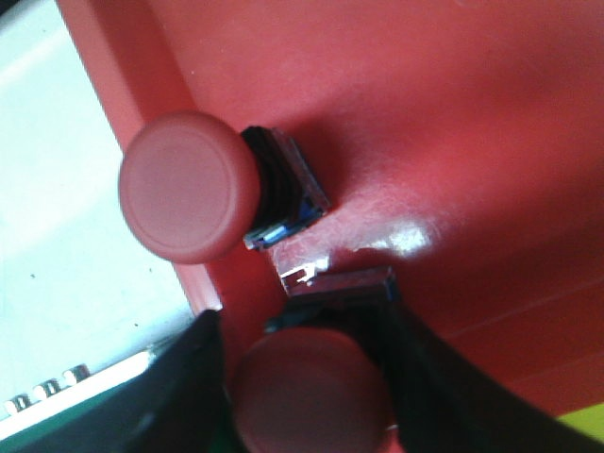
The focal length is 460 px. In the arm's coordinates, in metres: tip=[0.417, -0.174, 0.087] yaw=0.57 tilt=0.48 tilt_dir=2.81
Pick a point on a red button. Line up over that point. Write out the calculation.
Red button: pixel (190, 183)
Where the gripper would land: (311, 343)
Gap right in the image ≈ -0.026 m
Gap up in the image ≈ 0.041 m
Image right, in the arm's axes = (cos(yaw), sin(yaw)) = (cos(0.57), sin(0.57)) = (0.842, 0.540)
Image up, in the arm's axes = (-sin(yaw), cos(yaw)) = (-0.540, 0.842)
Move = gap right * image right + gap up * image up = -0.026 * (0.842, 0.540) + 0.041 * (-0.540, 0.842) = (-0.044, 0.020) m
Target = tip + move = (0.417, -0.174) + (-0.044, 0.020) = (0.373, -0.154) m
Length of the move = sqrt((-0.044)^2 + 0.020^2) = 0.048 m
Lined up already (within 0.02 m)? 0.048 >= 0.02, so no
